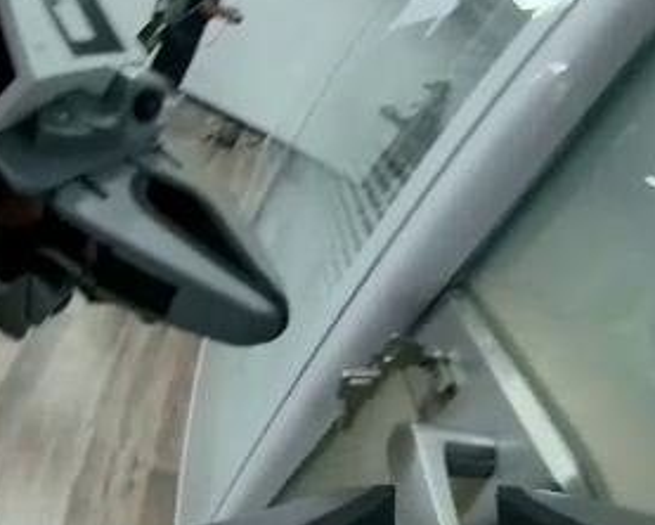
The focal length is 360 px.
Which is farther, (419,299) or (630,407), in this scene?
(419,299)

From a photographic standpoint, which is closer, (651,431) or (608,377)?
(651,431)

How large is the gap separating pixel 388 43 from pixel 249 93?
2.166m

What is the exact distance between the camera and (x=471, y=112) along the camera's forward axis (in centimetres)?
22.6

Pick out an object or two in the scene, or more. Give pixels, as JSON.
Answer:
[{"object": "person", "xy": [190, 5]}]

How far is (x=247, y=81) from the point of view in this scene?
252.7cm

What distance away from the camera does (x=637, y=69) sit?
0.156 meters

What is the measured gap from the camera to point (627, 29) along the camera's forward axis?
0.150 meters

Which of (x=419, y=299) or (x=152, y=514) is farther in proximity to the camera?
(x=152, y=514)

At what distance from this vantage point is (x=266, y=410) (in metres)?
0.381

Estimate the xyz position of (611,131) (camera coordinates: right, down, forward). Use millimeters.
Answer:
(159, -85, 162)

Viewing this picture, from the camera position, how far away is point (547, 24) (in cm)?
18.8

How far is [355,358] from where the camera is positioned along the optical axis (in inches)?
10.73

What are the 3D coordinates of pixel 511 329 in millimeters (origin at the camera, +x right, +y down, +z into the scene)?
(102, 37, 178)

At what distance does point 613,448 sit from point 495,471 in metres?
0.057

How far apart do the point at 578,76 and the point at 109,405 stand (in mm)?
1288

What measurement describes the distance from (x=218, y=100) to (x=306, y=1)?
90.8 cm

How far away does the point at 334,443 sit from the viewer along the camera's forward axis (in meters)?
0.288
